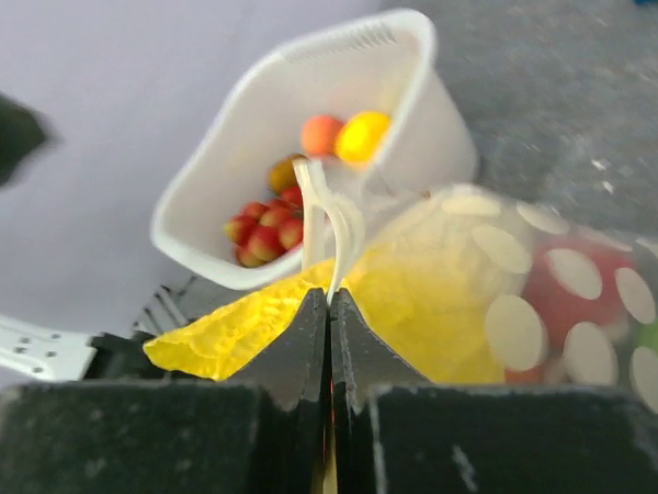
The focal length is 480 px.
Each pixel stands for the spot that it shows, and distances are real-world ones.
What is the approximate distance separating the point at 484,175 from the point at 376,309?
341mm

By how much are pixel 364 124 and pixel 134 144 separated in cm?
39.2

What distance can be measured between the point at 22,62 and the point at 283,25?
39.3cm

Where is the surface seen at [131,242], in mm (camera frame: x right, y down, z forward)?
(-317, -8, 762)

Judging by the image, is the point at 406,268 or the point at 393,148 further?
the point at 393,148

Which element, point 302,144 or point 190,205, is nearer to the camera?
point 190,205

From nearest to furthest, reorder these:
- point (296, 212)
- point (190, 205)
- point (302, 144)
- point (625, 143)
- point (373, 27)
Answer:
point (625, 143) → point (373, 27) → point (296, 212) → point (190, 205) → point (302, 144)

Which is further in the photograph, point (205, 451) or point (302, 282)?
point (302, 282)

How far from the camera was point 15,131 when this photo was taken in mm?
188

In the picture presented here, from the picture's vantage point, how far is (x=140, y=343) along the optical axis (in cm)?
47.6

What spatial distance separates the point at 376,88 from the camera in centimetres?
52.1

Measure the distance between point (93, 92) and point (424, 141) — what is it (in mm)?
524

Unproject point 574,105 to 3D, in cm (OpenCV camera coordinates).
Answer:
(22.6, -13.0, 43.1)

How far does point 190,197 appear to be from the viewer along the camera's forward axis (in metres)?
0.598

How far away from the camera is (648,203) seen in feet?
1.122

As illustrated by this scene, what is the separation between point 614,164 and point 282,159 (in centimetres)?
40.7

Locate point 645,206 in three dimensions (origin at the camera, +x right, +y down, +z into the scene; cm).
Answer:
(23.2, -2.9, 34.2)

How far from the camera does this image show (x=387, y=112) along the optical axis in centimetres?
54.5

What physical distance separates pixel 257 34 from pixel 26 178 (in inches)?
16.22

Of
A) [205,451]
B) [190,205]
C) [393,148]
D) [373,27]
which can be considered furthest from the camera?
[190,205]

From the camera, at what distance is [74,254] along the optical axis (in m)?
0.722

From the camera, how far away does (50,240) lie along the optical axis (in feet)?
2.299

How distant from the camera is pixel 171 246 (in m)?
0.501
